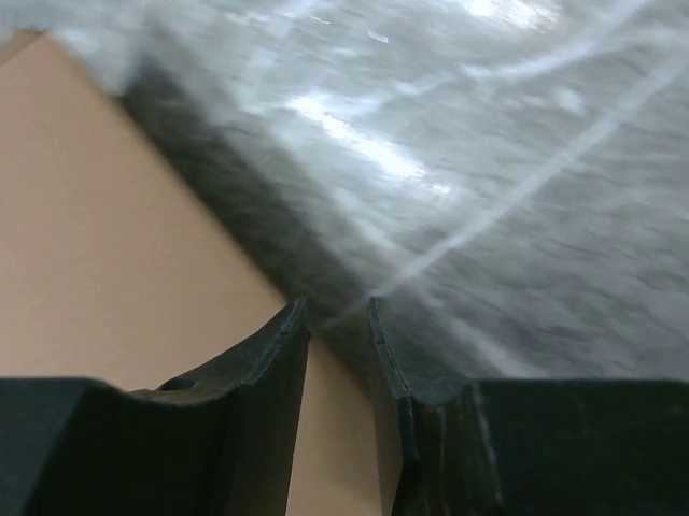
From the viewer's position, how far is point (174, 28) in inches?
7.59

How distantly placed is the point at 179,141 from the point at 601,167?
190 millimetres

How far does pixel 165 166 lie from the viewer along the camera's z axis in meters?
0.18

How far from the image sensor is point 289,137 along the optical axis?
0.18 meters

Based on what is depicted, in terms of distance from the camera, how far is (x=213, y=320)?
0.558 feet

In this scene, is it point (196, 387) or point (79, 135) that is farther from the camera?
point (79, 135)

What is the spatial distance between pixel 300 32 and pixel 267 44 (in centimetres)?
1.8

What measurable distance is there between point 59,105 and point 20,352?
0.330 ft

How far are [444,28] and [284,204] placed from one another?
0.320 feet

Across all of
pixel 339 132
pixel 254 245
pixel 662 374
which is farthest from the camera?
pixel 254 245

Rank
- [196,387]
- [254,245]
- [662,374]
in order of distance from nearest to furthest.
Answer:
[196,387]
[662,374]
[254,245]

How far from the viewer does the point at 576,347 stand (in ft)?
0.47

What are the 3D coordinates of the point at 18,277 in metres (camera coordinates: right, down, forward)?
(-0.131, 0.009, 0.164)

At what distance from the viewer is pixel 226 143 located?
0.654 feet

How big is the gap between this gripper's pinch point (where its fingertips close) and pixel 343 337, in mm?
54

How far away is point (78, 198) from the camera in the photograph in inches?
6.65

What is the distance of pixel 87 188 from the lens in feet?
0.56

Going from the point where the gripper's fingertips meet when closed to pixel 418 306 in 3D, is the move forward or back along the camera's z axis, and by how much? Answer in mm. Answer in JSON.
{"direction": "forward", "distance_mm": 23}

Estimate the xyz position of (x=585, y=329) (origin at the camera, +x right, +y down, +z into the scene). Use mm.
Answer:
(77, 24, 139)

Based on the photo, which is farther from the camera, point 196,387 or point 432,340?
point 432,340

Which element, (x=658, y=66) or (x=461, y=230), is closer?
(x=658, y=66)

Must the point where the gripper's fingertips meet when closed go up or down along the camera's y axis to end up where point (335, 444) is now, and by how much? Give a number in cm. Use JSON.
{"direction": "down", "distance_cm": 5.7}

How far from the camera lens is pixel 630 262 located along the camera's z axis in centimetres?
12.6

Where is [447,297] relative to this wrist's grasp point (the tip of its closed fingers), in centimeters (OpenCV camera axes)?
(4.2, -0.3, 1.4)

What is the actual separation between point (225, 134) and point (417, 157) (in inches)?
3.84

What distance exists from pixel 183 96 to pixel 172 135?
24 mm

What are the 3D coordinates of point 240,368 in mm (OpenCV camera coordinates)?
(-22, 22, 84)
